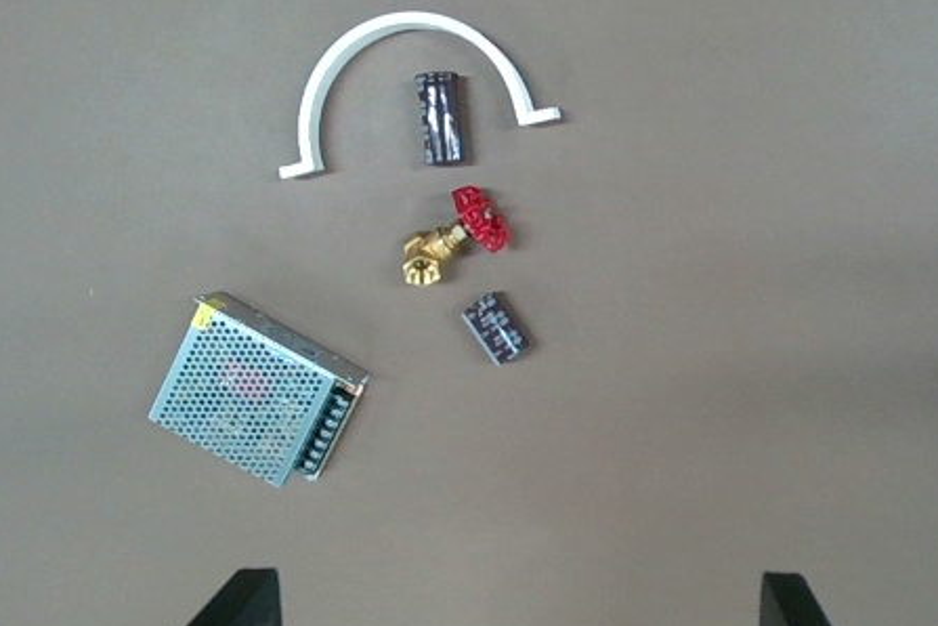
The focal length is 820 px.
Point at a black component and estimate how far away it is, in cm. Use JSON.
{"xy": [435, 89], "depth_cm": 55.4}
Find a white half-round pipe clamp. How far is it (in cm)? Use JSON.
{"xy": [357, 38], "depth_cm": 55.5}
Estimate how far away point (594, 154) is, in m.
0.579
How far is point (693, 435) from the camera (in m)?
0.612
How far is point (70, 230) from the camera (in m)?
0.605
